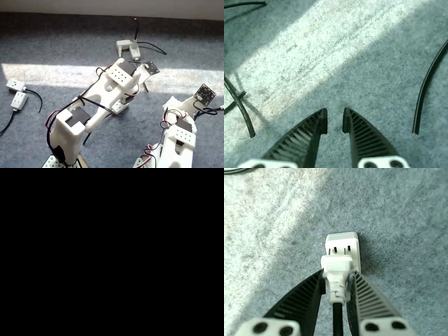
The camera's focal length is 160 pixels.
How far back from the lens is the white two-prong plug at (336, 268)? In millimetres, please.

123 mm

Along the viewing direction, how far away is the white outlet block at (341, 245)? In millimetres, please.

141 mm

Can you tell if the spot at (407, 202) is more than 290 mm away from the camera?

No

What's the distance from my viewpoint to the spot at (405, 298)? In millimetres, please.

190 mm

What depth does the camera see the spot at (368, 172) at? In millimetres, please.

131 mm

